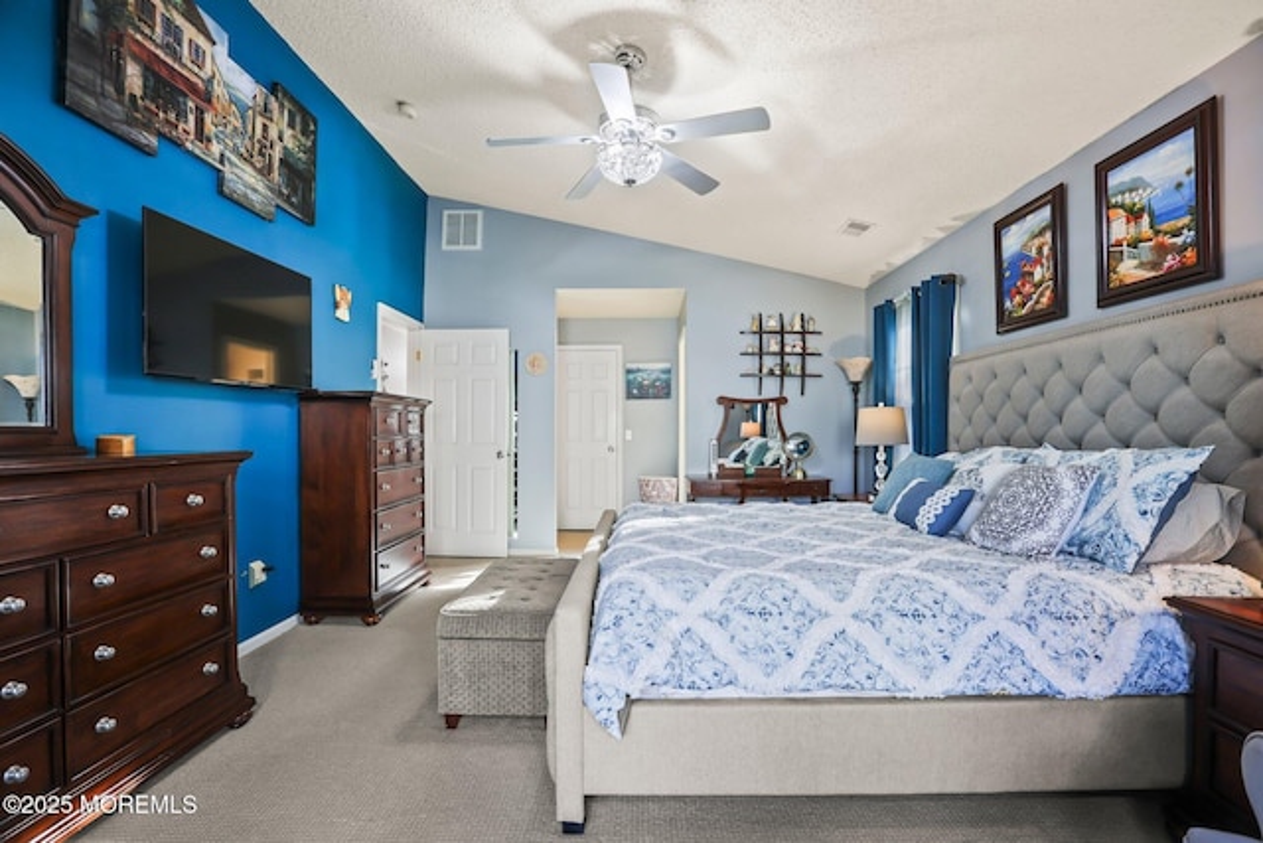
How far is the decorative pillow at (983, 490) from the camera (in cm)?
247.6
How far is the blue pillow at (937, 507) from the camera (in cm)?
246.1
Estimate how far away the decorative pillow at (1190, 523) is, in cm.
189.1
